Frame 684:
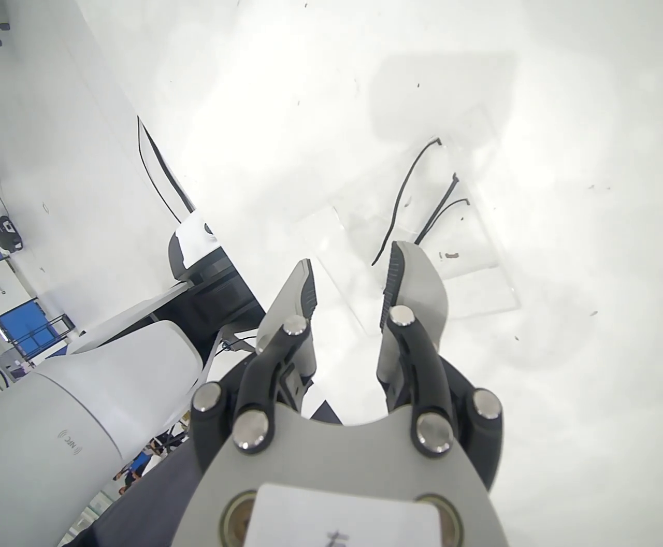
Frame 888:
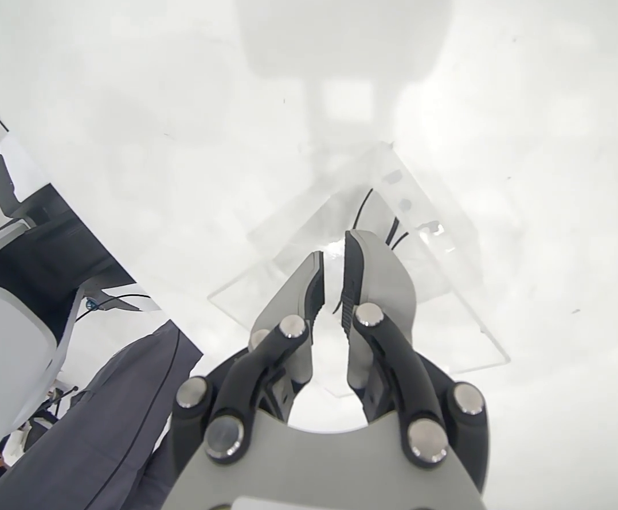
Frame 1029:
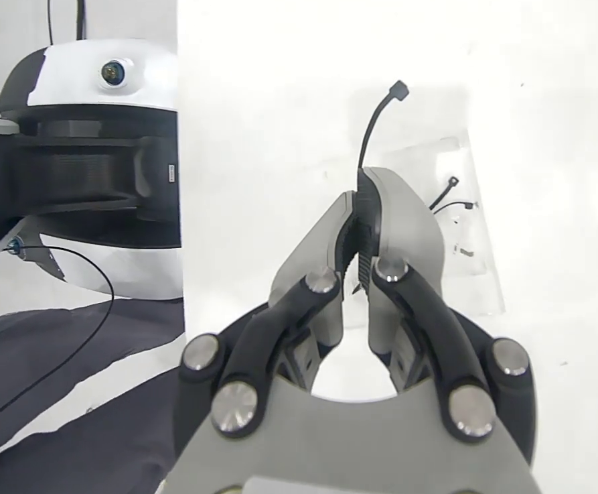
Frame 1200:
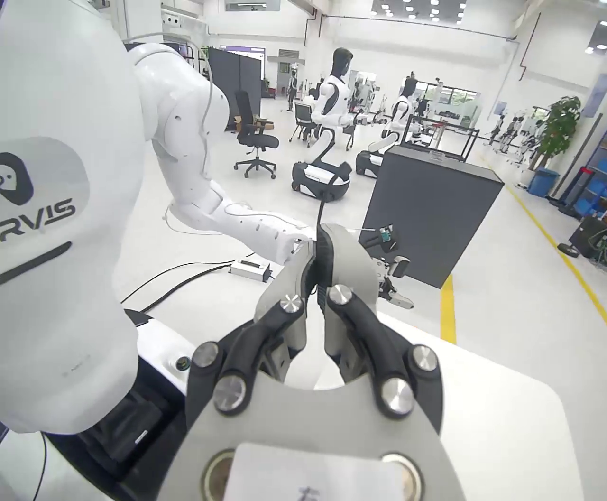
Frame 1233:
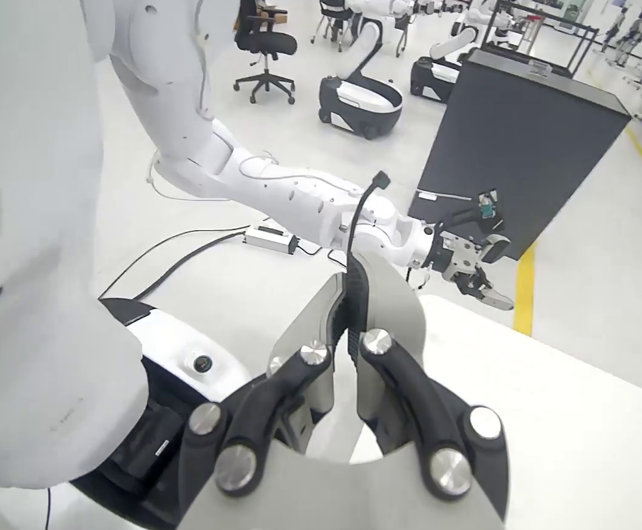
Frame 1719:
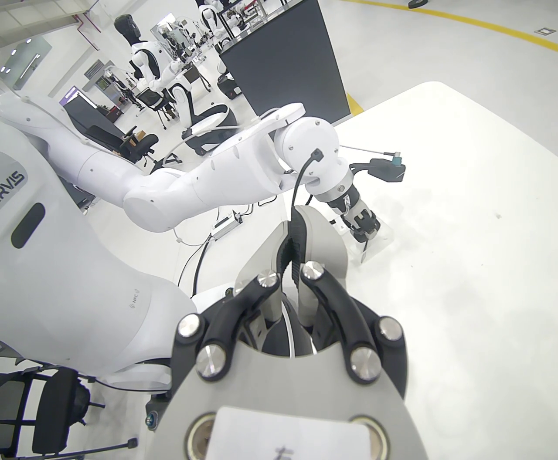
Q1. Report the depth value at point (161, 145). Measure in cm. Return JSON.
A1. {"result_cm": 368.8}

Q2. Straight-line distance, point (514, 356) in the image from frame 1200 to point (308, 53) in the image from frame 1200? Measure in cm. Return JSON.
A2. {"result_cm": 653.0}

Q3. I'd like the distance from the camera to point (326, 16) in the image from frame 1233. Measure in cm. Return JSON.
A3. {"result_cm": 368.9}

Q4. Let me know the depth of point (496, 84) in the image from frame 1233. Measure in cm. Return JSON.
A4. {"result_cm": 119.8}

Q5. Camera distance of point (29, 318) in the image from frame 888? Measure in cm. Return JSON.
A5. {"result_cm": 39.5}

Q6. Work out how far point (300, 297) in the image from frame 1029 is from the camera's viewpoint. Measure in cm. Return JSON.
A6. {"result_cm": 8.7}

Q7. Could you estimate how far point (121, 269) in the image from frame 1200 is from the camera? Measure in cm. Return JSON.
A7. {"result_cm": 156.9}

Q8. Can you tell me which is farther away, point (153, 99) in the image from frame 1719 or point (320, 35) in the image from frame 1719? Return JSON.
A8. {"result": "point (153, 99) in the image from frame 1719"}

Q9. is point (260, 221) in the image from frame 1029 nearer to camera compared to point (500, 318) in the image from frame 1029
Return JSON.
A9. {"result": false}

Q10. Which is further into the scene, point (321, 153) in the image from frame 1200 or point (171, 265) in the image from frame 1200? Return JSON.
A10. {"result": "point (321, 153) in the image from frame 1200"}

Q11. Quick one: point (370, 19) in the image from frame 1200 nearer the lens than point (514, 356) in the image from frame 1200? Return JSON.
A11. {"result": false}

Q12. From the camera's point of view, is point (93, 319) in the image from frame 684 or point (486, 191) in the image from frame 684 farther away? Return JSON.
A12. {"result": "point (93, 319) in the image from frame 684"}

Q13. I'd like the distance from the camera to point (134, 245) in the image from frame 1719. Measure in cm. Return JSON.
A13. {"result_cm": 240.0}

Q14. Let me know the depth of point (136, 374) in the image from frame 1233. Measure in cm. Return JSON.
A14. {"result_cm": 39.9}

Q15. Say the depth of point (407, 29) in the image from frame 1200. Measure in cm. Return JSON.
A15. {"result_cm": 456.2}

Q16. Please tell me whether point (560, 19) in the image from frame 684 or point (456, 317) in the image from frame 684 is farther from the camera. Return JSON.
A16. {"result": "point (456, 317) in the image from frame 684"}

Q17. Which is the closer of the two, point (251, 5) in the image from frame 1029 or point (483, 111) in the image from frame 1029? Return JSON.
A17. {"result": "point (483, 111) in the image from frame 1029"}

